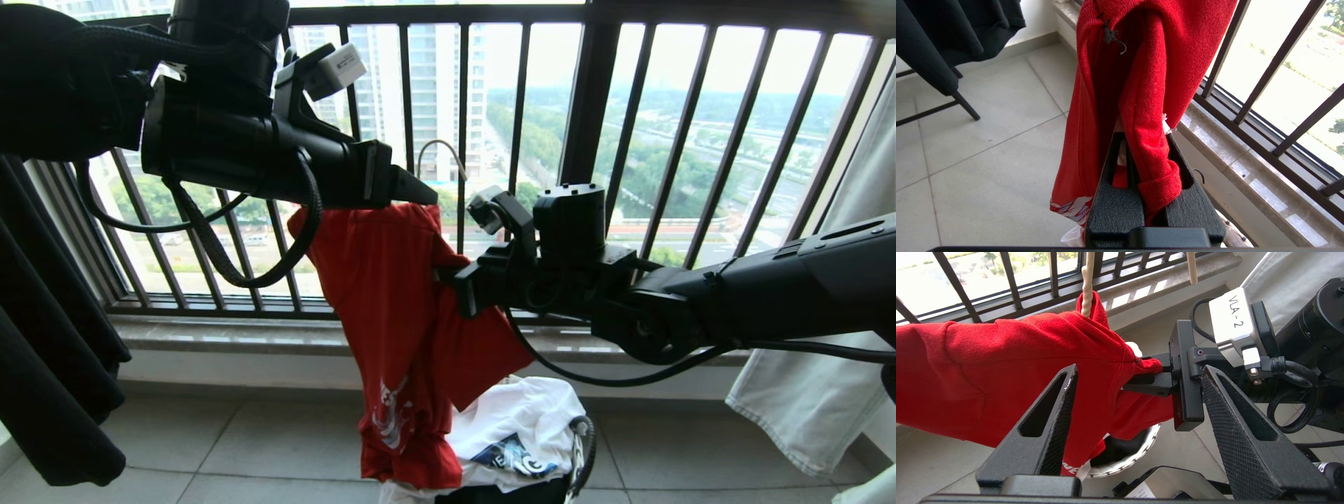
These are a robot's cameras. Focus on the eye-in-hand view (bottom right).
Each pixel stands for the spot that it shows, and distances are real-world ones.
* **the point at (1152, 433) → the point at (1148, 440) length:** 2.2 cm
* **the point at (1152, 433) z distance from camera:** 65.8 cm
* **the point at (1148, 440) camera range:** 65.2 cm
